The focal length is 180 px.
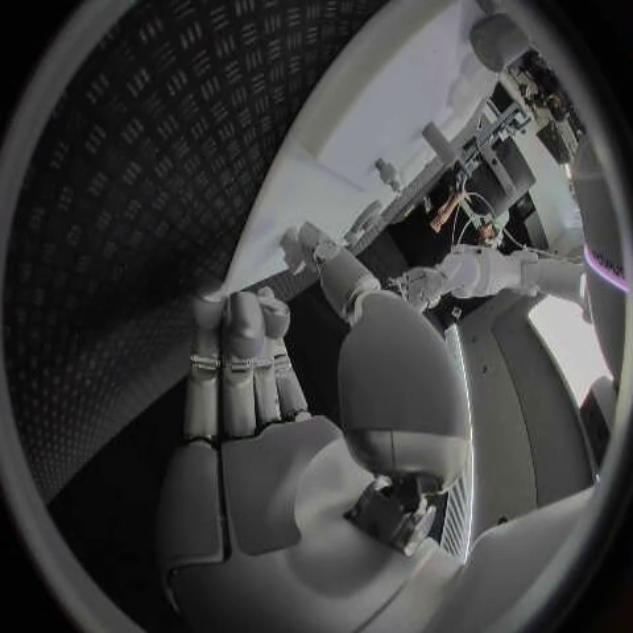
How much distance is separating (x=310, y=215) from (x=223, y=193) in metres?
0.088

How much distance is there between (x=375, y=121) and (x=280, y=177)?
5.6 centimetres

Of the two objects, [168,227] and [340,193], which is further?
[340,193]

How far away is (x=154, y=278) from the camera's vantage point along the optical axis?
67 millimetres

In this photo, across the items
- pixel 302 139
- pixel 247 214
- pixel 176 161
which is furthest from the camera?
pixel 247 214

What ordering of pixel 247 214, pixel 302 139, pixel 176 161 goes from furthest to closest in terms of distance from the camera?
pixel 247 214 → pixel 302 139 → pixel 176 161

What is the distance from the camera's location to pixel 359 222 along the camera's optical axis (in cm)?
26.5

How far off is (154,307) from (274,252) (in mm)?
102

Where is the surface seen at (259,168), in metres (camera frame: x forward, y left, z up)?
(0.074, 0.025, 0.058)

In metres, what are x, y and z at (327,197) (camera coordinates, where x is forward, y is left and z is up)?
(0.137, -0.014, 0.080)

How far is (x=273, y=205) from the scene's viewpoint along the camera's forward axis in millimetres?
97

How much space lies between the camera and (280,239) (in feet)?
0.459

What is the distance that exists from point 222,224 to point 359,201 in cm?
17.8

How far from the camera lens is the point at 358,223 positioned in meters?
0.267

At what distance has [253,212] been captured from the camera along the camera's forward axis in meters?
0.093

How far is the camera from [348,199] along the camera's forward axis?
174mm

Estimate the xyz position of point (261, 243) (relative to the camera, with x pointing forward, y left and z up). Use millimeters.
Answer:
(123, 36, 42)

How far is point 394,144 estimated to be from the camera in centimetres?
10.4

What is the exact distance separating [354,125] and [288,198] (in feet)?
0.174

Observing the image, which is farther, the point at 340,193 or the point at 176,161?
the point at 340,193

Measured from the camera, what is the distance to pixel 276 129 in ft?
0.204

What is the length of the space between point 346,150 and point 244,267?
0.097 meters

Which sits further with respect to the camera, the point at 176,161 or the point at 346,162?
the point at 346,162
